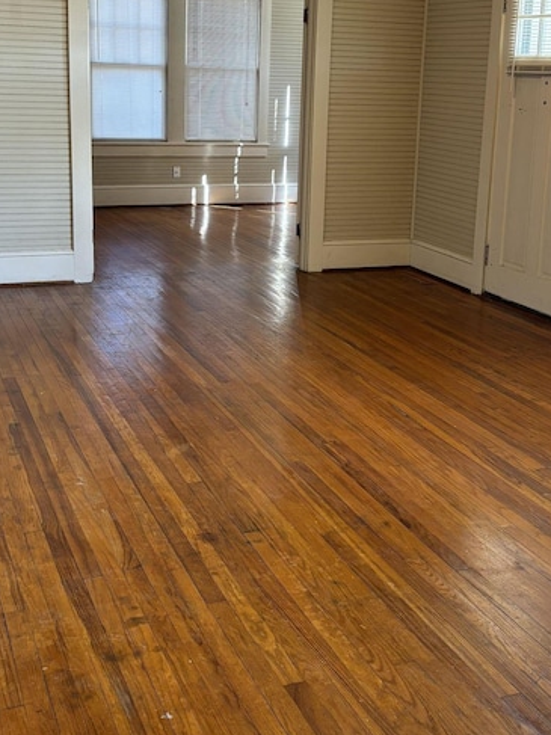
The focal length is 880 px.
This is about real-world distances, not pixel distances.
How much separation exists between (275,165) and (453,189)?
4.08 metres

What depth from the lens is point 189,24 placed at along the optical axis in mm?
9472

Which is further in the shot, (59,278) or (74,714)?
(59,278)

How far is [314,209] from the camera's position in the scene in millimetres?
6802

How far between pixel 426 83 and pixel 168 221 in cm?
331

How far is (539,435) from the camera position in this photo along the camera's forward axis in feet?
13.0

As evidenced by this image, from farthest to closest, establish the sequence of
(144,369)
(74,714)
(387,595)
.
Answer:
(144,369)
(387,595)
(74,714)

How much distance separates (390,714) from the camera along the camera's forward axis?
226 centimetres

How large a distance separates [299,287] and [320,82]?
1573mm

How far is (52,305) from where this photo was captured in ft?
18.8

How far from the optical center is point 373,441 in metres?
3.85

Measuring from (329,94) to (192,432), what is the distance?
3.68 m

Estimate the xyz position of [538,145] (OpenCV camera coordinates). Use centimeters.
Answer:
(172, -145, 566)

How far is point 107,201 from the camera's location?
968cm

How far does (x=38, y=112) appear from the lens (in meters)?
5.88

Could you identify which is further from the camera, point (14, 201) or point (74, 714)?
point (14, 201)

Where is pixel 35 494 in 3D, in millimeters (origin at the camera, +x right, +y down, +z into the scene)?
(-876, 456, 3286)

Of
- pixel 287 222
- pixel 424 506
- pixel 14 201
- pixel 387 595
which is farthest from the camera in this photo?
pixel 287 222

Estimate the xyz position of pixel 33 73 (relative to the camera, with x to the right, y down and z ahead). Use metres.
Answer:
(-1.63, -1.99, 5.79)

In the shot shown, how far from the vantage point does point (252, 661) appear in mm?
2441

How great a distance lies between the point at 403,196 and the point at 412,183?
0.13 m

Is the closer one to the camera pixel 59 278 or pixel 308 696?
pixel 308 696

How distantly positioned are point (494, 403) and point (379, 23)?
11.8 feet
